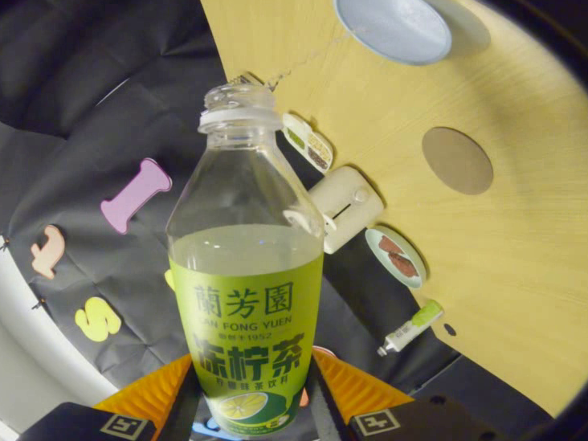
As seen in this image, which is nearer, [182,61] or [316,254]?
[316,254]

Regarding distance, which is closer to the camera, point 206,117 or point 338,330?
point 206,117

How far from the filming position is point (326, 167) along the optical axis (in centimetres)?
69.1

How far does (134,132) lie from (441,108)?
0.884m

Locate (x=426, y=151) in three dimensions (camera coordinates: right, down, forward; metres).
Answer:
(0.201, -0.122, 0.336)

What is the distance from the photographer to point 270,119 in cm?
9.4

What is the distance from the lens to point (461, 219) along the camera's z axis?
1.219ft

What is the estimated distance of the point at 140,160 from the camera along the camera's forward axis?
2.425 feet

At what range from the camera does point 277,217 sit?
0.084 metres

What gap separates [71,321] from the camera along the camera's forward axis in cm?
78.0

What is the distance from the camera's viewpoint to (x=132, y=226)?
2.521ft

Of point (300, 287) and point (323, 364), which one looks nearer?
point (300, 287)

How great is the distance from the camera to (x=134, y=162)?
73.8 centimetres

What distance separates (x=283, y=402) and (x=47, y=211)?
121.6cm

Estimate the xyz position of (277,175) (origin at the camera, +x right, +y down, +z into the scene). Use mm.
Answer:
(-5, -18, 91)

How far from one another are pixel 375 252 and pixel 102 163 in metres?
0.991

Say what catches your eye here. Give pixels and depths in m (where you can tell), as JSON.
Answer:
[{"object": "pale blue cup", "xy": [393, 21]}, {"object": "light wooden table", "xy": [536, 257]}, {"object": "green label", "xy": [247, 290], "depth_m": 0.077}, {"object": "round brown coaster", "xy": [457, 161], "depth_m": 0.288}]

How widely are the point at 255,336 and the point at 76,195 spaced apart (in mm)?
1051
